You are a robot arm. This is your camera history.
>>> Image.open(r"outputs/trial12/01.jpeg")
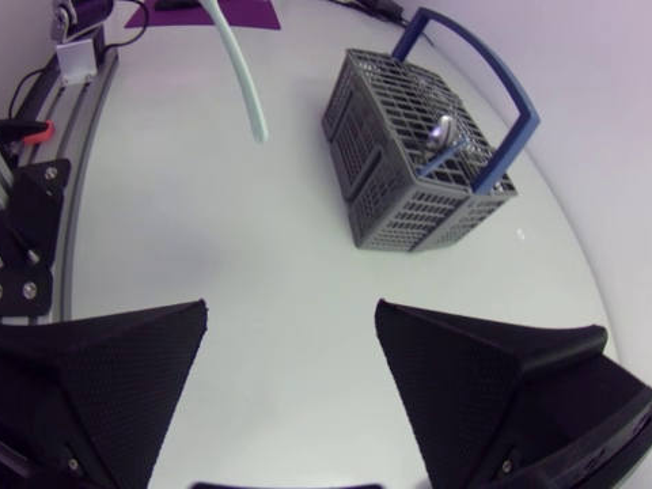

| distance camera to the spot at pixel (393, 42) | 0.71 meters. |
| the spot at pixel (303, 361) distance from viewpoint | 0.25 meters. |
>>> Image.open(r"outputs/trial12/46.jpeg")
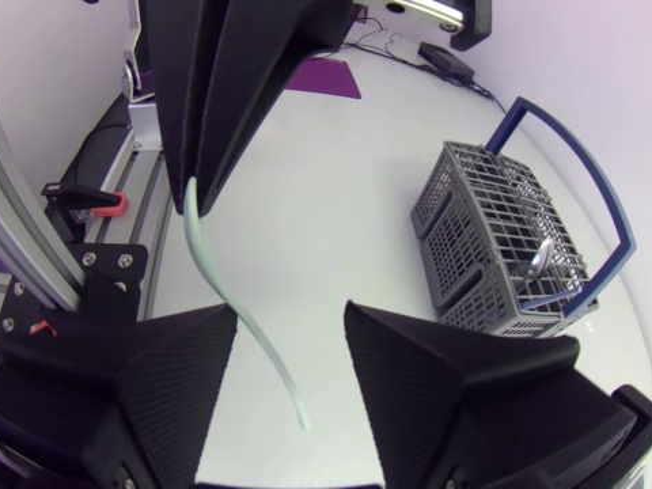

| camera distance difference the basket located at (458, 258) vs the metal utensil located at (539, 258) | 0.09 meters. |
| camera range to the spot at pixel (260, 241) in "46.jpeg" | 0.34 meters. |
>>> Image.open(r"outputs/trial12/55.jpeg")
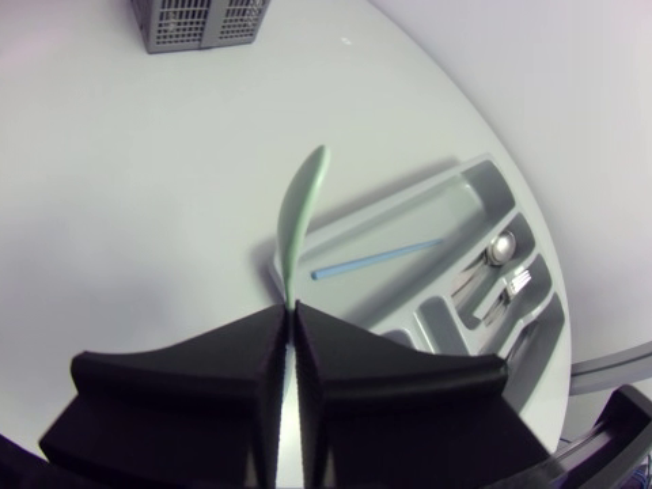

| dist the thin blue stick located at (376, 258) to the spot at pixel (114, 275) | 0.23 meters. |
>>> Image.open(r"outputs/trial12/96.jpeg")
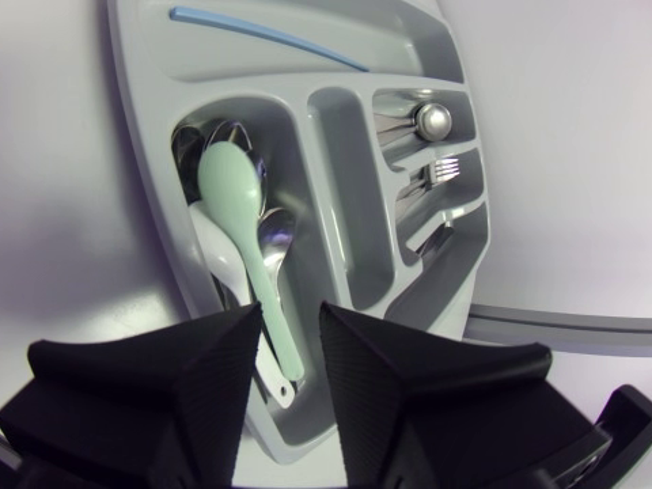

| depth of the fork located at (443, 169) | 0.33 meters. |
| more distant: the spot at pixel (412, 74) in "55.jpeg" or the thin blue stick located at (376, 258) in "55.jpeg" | The spot at pixel (412, 74) in "55.jpeg". |
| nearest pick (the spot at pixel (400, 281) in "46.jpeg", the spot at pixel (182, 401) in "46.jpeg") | The spot at pixel (182, 401) in "46.jpeg". |
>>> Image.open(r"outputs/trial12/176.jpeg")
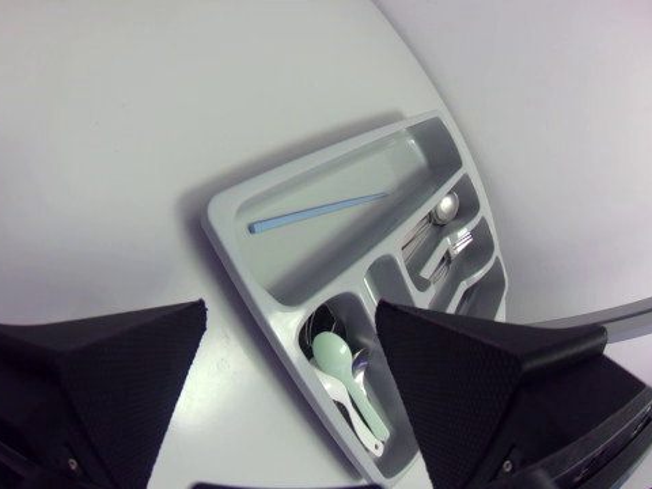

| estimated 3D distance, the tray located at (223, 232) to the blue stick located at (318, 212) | 0.11 meters. |
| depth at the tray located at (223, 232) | 0.17 meters. |
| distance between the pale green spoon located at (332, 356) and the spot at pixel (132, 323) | 0.16 meters. |
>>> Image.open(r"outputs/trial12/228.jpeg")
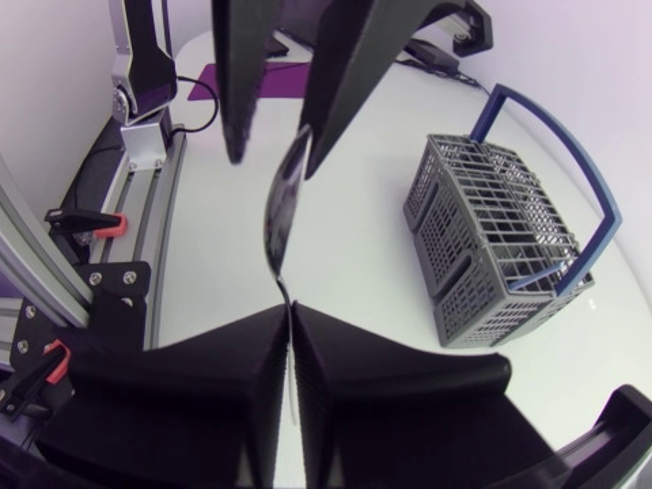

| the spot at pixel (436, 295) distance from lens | 0.33 meters. |
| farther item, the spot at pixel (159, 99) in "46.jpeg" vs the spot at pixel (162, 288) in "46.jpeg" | The spot at pixel (162, 288) in "46.jpeg". |
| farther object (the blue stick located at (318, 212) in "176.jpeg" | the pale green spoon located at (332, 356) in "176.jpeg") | The blue stick. |
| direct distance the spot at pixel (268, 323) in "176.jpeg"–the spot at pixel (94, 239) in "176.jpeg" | 0.11 meters. |
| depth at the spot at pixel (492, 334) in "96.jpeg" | 0.50 meters. |
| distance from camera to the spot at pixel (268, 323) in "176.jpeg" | 0.17 meters. |
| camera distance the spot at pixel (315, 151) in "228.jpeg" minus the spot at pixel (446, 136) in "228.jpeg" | -0.26 meters. |
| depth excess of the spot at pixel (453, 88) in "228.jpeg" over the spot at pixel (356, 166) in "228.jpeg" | 0.33 meters. |
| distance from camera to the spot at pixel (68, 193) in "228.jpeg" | 1.25 meters. |
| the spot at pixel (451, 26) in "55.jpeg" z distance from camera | 0.52 meters. |
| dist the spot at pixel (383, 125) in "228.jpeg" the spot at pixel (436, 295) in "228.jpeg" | 0.38 meters. |
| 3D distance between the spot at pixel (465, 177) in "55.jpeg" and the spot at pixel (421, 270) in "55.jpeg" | 0.17 meters. |
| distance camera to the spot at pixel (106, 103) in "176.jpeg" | 0.16 meters. |
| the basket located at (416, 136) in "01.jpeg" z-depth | 0.27 meters. |
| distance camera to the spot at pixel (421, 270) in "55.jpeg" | 0.31 meters. |
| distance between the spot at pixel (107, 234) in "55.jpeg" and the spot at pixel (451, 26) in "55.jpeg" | 0.74 meters. |
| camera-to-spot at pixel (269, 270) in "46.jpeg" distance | 0.32 meters. |
